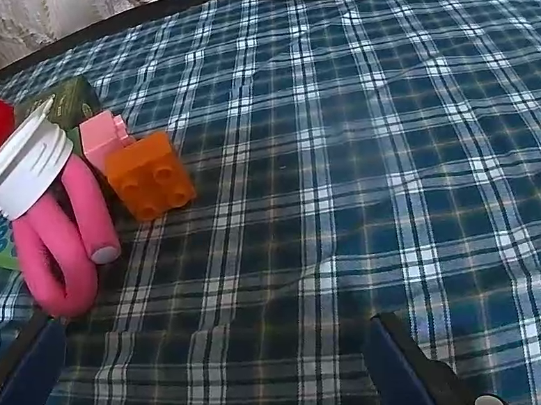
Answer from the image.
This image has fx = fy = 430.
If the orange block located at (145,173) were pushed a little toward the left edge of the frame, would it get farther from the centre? yes
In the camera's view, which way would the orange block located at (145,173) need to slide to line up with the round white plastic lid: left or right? left
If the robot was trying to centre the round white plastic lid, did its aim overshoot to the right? yes
